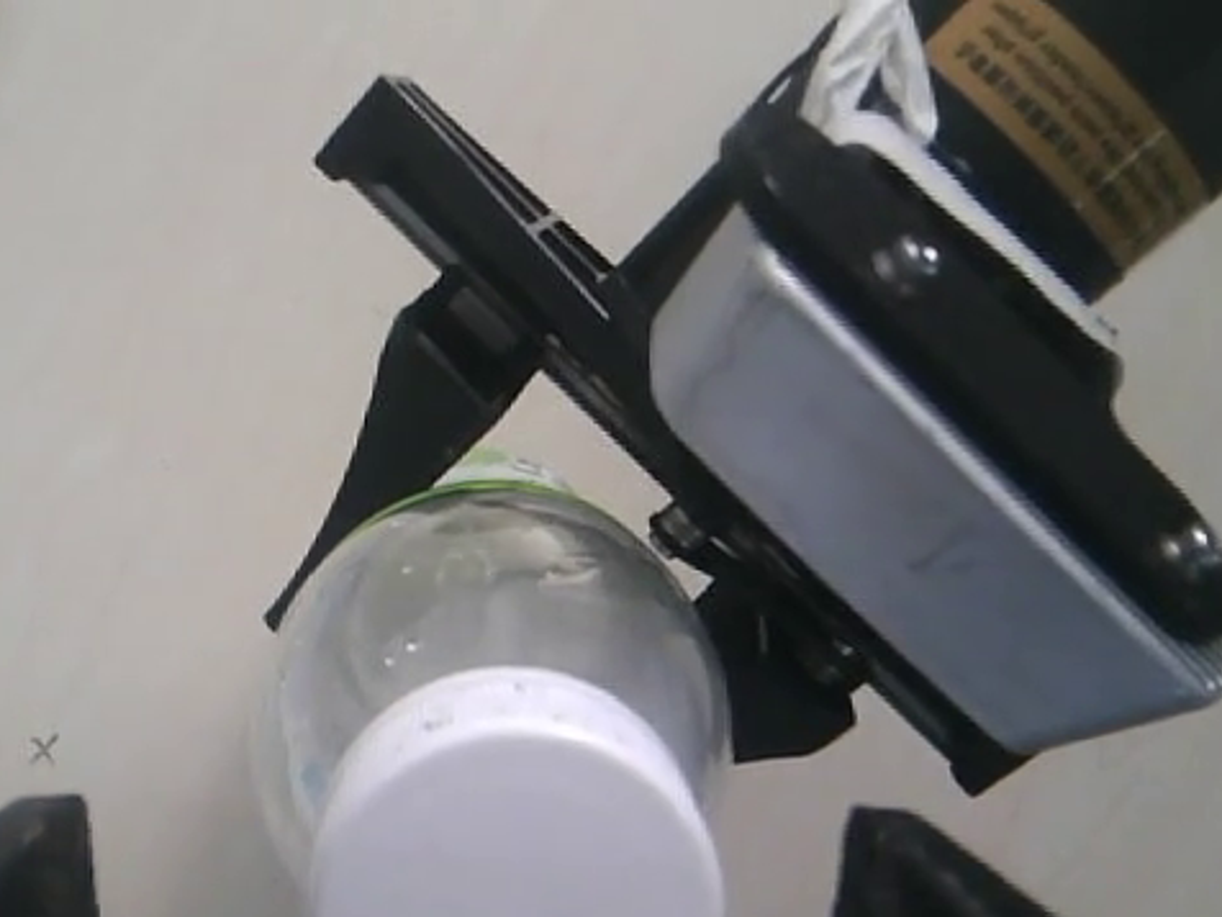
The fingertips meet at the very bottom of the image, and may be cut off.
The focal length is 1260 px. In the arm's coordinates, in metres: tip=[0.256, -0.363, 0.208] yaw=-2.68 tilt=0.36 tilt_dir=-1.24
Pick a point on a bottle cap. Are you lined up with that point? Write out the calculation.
Bottle cap: pixel (519, 887)
Spot straight below the gripper: (482, 896)
Offset right in the picture ≈ 0.002 m
Offset up in the picture ≈ 0.004 m
Picture right, in the arm's axes = (cos(yaw), sin(yaw)) = (cos(-2.68), sin(-2.68)) = (-0.895, -0.445)
Picture up, in the arm's axes = (-sin(yaw), cos(yaw)) = (0.445, -0.895)
Move = offset right · picture right + offset up · picture up = 0.002 · (-0.895, -0.445) + 0.004 · (0.445, -0.895) = (0.000, -0.004) m
New position = tip + move = (0.256, -0.363) + (0.000, -0.004) = (0.256, -0.367) m
Distance to move = √(0.000² + (-0.004)²) = 0.004 m
Lined up (within 0.02 m)? 0.004 < 0.02, so yes
